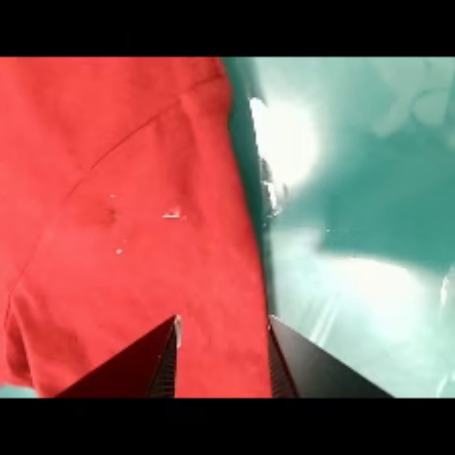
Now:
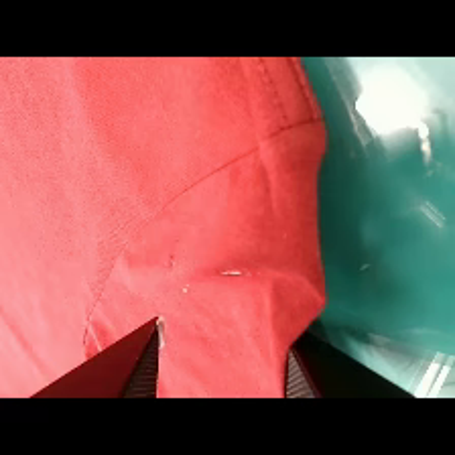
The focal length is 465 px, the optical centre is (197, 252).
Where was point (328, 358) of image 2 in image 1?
on the gripper
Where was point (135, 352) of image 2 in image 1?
on the gripper
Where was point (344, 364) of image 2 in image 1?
on the gripper
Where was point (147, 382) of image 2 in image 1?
on the gripper
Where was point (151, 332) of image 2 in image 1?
on the gripper
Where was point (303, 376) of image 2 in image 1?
on the gripper
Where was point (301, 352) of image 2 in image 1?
on the gripper
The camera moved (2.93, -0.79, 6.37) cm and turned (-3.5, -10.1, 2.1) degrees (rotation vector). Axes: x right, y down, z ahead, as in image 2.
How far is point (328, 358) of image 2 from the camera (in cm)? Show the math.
In image 1: it moves with the camera, so can't triangulate
Depth ≈ 15.1 cm
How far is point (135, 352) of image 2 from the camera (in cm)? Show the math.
In image 1: it moves with the camera, so can't triangulate
Depth ≈ 15.9 cm
